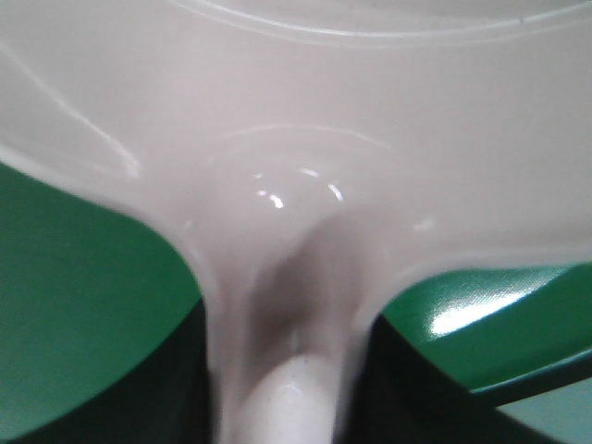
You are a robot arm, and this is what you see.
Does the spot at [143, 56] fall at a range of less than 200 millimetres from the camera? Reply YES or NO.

YES

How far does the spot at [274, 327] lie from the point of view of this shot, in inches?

4.1 inches

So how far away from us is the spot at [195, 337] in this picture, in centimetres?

9.4 centimetres

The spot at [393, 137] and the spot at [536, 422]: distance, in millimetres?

154 millimetres

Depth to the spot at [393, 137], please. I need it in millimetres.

113 millimetres

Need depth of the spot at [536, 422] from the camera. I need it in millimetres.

190 millimetres

